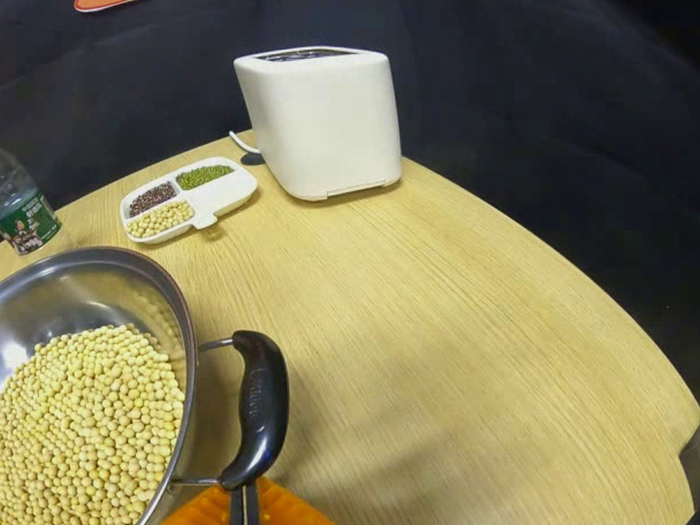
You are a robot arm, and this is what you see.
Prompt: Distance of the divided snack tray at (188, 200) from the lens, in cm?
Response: Roughly 34.3 cm from the viewpoint.

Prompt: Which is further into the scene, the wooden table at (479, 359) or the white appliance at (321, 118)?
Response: The white appliance lies farther out.

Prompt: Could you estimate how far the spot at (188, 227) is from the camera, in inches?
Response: Approximately 12.4 in.

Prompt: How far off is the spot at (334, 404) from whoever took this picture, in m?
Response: Roughly 0.180 m from the viewpoint.

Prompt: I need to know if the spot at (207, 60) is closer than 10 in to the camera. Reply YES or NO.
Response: NO

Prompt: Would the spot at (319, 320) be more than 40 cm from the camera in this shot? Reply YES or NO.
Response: NO

